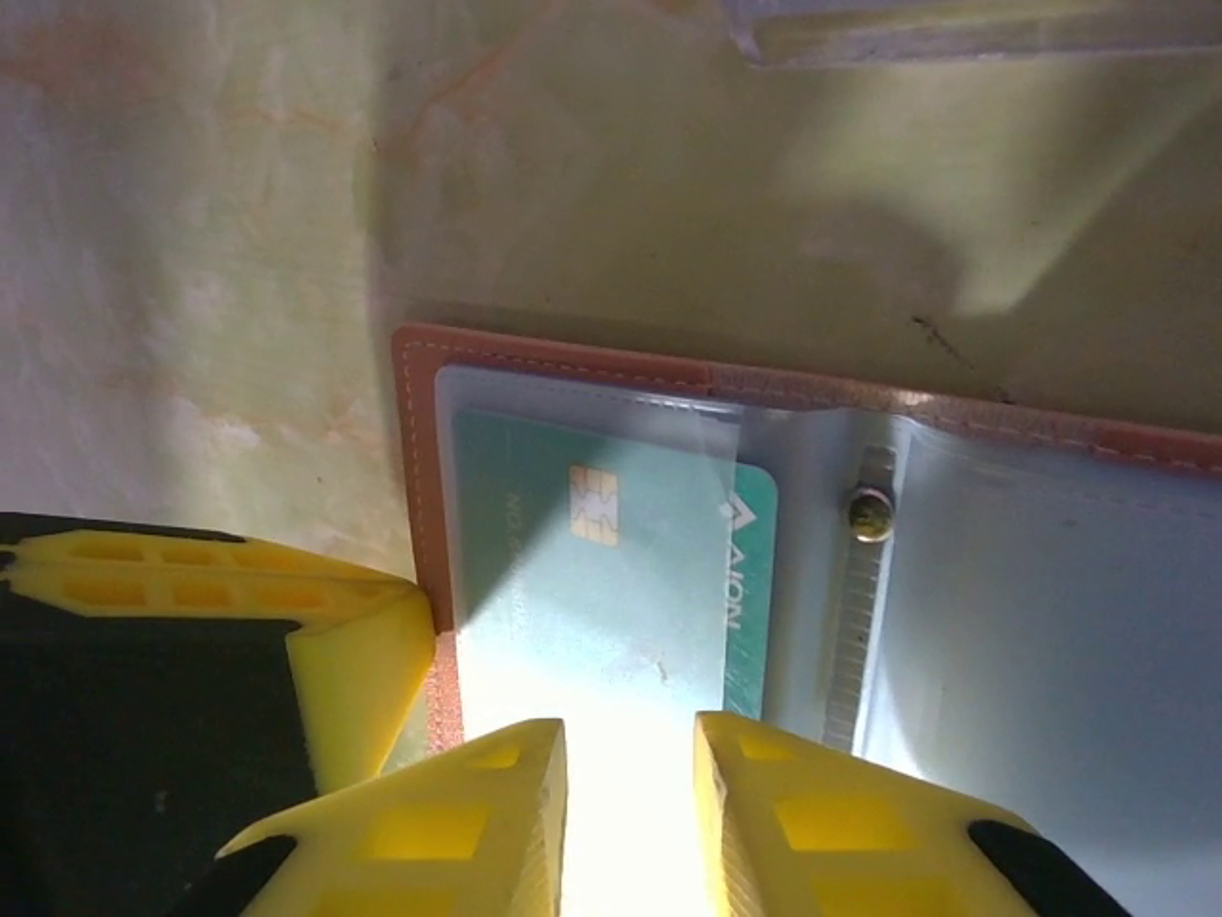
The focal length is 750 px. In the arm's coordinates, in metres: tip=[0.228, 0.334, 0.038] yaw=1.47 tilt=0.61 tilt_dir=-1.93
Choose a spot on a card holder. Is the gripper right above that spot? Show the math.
Card holder: pixel (1032, 574)
Going straight down, the gripper lands at: (699, 681)
Offset right in the picture ~ 0.039 m
Offset up in the picture ~ 0.024 m
Picture right, in the arm's axes = (cos(yaw), sin(yaw)) = (cos(1.47), sin(1.47)) = (0.101, 0.995)
Picture up, in the arm's axes = (-sin(yaw), cos(yaw)) = (-0.995, 0.101)
Move = offset right * picture right + offset up * picture up = 0.039 * (0.101, 0.995) + 0.024 * (-0.995, 0.101) = (-0.020, 0.041) m
Goal = tip + move = (0.228, 0.334) + (-0.020, 0.041) = (0.208, 0.375) m
Length of the move = sqrt((-0.020)**2 + 0.041**2) = 0.046 m
Lined up (within 0.02 m)? 0.046 >= 0.02, so no
